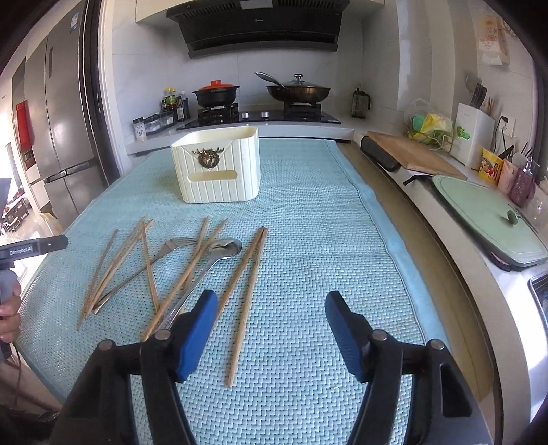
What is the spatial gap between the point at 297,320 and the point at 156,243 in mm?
256

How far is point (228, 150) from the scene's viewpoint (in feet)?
1.093

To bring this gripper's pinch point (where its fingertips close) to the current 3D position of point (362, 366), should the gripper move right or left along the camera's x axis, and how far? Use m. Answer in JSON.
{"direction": "right", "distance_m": 0.032}

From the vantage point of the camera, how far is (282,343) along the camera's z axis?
0.194 meters

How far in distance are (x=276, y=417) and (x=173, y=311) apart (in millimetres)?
158

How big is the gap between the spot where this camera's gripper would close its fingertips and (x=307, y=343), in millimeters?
103

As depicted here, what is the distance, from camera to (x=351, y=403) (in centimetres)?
13.8

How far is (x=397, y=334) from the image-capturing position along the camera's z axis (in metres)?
0.186

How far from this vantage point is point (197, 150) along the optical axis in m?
0.330

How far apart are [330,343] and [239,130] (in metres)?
0.432

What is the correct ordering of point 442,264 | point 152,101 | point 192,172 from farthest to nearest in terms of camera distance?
point 152,101 → point 192,172 → point 442,264

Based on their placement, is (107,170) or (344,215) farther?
(107,170)

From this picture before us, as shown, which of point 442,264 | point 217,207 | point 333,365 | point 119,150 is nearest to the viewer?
point 333,365

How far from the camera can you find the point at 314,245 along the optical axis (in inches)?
12.06

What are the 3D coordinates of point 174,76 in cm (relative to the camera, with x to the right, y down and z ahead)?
(-63.3, -106.0, 98.0)

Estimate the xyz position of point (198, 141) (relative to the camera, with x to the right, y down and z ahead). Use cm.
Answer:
(-16.3, -21.7, 42.3)

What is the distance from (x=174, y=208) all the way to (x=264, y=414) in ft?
1.291

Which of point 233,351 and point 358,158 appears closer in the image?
point 233,351

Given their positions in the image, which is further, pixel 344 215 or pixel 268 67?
pixel 268 67

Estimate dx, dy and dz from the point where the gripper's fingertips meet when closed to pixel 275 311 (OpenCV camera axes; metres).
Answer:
(0.005, 0.047, 0.095)

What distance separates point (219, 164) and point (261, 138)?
48.0 centimetres

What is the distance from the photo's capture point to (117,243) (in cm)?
32.0

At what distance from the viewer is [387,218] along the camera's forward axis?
1.153 feet

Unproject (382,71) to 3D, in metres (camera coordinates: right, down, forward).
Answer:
(0.560, -0.831, 0.698)

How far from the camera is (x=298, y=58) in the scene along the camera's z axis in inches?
36.33

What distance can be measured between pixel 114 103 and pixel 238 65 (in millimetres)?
773

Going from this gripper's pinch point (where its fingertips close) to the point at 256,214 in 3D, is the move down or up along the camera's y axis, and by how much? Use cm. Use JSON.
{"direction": "up", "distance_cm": 7.6}
